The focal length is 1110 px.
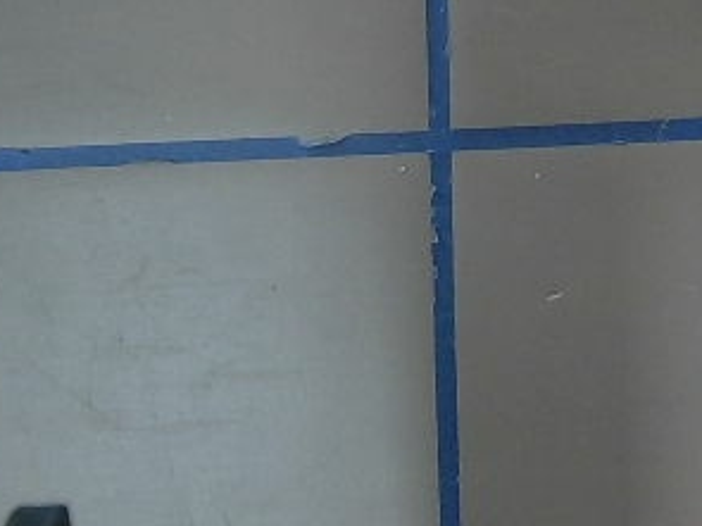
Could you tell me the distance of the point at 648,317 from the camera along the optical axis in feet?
1.68

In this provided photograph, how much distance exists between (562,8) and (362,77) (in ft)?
0.30

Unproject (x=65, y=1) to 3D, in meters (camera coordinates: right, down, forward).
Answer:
(-0.127, -0.116, 0.491)

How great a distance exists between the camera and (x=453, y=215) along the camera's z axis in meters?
0.51

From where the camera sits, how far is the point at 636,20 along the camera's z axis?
49.3 cm

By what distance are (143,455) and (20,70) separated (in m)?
0.19

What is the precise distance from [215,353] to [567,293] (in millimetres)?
164

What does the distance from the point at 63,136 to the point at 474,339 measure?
0.21m

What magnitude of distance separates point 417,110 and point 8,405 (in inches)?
9.23

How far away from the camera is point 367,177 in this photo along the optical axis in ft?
1.65

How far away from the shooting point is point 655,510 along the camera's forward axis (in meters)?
0.53

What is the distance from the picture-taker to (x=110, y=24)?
1.616ft

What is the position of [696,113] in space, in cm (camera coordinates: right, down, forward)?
(15.3, -6.7, 49.9)

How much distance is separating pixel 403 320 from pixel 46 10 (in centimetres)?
21.2

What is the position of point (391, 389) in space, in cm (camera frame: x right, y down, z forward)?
(1.9, 5.9, 51.8)

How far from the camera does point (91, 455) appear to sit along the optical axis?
52.3cm

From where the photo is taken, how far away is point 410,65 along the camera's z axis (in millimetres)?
495

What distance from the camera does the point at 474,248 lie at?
508mm
